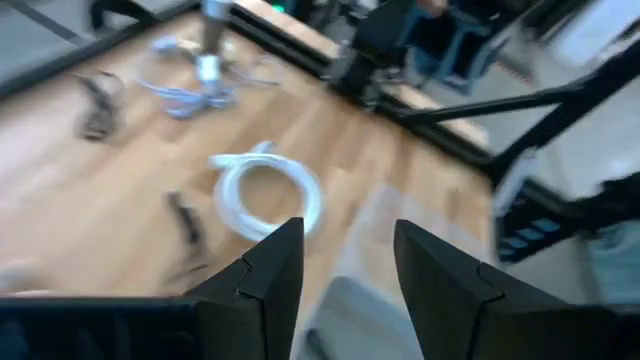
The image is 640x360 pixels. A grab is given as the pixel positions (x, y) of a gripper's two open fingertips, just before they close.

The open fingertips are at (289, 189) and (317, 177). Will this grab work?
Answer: Yes

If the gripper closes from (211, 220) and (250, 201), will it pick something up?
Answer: Yes

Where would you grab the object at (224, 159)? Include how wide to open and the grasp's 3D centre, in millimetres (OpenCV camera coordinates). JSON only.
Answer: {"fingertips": [[201, 164], [249, 185]], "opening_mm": 71, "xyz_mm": [-136, -12, 456]}

